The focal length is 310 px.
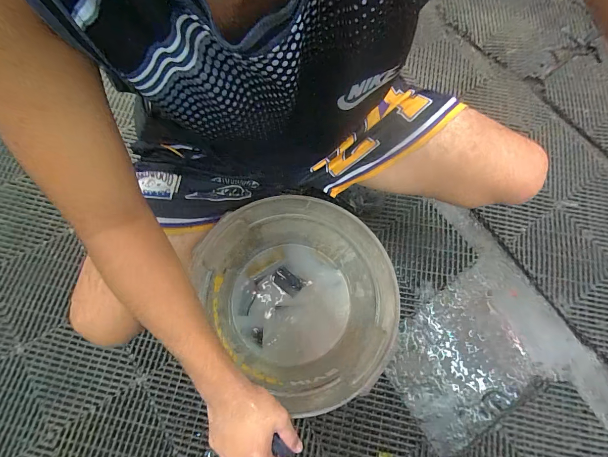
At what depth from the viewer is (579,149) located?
33.84 inches

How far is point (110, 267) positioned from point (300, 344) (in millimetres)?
451

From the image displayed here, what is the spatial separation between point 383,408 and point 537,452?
334mm

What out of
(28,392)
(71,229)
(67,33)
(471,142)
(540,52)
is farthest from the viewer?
(540,52)

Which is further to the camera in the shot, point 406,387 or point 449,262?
point 449,262

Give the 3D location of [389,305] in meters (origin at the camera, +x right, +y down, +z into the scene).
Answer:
(0.131, 0.118, 0.482)

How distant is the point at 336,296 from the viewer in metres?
0.697

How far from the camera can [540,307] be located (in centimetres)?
76.4

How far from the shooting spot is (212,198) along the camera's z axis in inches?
19.58

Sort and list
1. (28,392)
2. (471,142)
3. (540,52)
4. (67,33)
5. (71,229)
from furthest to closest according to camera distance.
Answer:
(540,52) > (71,229) > (28,392) > (471,142) > (67,33)

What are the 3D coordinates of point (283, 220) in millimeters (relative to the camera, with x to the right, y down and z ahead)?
(-38, -15, 565)

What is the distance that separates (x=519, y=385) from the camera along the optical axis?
0.707 metres

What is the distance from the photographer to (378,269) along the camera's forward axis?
50.9 centimetres

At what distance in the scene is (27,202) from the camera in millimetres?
754

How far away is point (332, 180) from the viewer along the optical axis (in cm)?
58.0

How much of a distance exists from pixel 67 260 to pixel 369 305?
2.263 ft

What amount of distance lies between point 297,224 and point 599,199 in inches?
32.51

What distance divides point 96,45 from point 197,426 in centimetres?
70.7

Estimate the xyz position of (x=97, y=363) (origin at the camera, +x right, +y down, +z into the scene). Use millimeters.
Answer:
(-445, 292, 677)

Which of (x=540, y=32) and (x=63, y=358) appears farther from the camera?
(x=540, y=32)

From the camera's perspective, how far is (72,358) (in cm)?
68.0

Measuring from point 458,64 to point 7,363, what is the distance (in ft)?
4.449
